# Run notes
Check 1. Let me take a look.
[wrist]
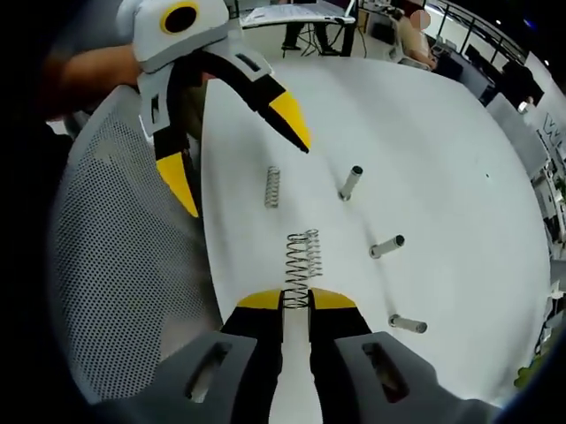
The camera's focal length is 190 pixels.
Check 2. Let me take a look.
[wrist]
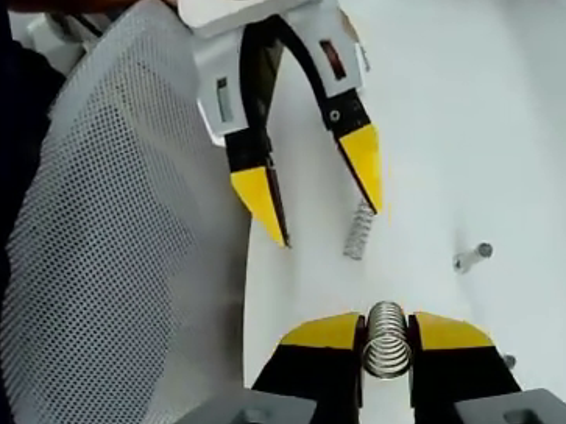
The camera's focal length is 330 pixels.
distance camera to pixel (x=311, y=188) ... 29.6 centimetres.
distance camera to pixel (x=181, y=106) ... 26.4 centimetres.
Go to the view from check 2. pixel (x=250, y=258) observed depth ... 28.8 centimetres.
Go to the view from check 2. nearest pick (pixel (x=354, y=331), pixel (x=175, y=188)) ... Pixel (x=354, y=331).
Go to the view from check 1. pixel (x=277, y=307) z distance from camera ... 8.6 centimetres.
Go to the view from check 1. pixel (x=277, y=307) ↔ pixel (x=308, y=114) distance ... 30.3 centimetres.
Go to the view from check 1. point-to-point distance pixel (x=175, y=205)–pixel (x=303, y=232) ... 16.8 centimetres.
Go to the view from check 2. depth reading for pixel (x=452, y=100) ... 29.3 centimetres.
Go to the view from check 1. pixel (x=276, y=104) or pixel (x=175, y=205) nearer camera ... Pixel (x=276, y=104).
